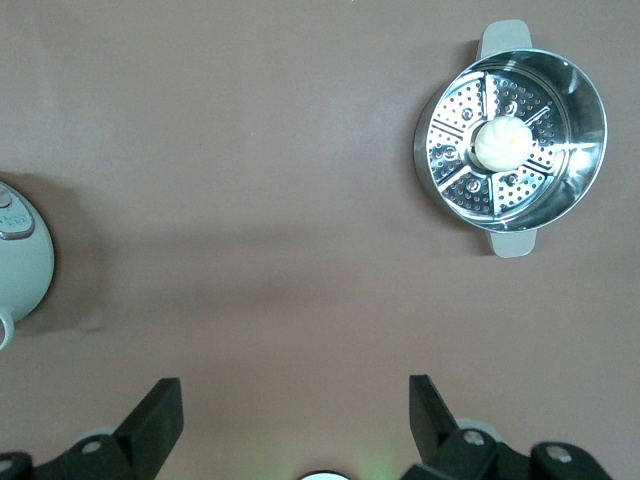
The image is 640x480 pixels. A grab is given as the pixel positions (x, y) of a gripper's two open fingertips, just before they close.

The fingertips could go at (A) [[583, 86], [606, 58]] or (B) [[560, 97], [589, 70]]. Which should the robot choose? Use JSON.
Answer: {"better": "B", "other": "finger_hits_object"}

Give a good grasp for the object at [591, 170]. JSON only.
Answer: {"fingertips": [[438, 74], [460, 92]]}

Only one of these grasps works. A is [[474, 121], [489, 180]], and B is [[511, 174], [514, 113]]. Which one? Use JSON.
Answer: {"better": "B", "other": "slips"}

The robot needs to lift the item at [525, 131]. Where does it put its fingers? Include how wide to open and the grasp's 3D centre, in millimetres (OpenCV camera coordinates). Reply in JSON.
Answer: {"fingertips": [[499, 113], [502, 175]], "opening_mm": 90, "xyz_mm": [261, -141, 564]}

